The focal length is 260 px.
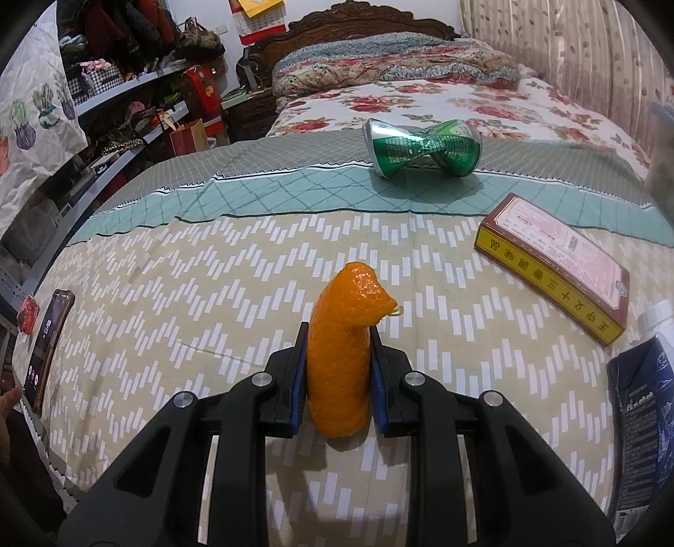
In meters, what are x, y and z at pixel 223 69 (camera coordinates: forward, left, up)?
(1.475, 0.913, 1.623)

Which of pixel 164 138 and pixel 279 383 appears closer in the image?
pixel 279 383

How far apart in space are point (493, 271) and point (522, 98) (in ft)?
3.990

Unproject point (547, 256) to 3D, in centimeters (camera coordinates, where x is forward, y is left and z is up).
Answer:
(11.6, -12.5, 0.8)

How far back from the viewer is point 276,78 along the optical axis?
46.85 inches

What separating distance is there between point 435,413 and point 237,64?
2.309 meters

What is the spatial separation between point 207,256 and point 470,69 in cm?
144.4

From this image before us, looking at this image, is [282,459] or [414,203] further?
[414,203]

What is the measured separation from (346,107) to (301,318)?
80.0 cm

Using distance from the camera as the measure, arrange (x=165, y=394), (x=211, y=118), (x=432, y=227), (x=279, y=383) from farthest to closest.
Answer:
(x=211, y=118), (x=432, y=227), (x=165, y=394), (x=279, y=383)

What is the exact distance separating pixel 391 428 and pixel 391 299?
0.041 metres

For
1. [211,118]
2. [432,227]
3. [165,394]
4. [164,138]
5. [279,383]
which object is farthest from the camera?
[211,118]

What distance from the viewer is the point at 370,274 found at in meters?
0.087

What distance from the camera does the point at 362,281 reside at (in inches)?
3.31

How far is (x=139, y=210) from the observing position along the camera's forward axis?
0.936ft

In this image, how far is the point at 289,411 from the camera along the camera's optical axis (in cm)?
6.8

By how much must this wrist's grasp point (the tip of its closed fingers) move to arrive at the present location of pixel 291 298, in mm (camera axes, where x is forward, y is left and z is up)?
(25, 28, 20)

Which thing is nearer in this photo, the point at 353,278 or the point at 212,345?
the point at 353,278

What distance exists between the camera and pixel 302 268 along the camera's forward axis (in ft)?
0.555

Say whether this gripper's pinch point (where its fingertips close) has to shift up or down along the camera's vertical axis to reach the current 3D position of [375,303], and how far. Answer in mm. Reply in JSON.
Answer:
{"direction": "up", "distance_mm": 26}

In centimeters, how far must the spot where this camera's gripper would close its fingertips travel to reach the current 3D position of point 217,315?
8.1

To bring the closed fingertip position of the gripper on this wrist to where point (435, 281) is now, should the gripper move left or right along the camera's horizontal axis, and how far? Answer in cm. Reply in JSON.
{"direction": "right", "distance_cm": 5.8}

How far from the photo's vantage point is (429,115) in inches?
22.49

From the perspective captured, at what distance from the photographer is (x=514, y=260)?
5.28 inches

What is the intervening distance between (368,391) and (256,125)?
184.2cm

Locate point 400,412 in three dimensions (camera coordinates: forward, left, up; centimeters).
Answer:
(6.6, -1.9, -4.2)

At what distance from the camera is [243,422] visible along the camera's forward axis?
5.9 cm
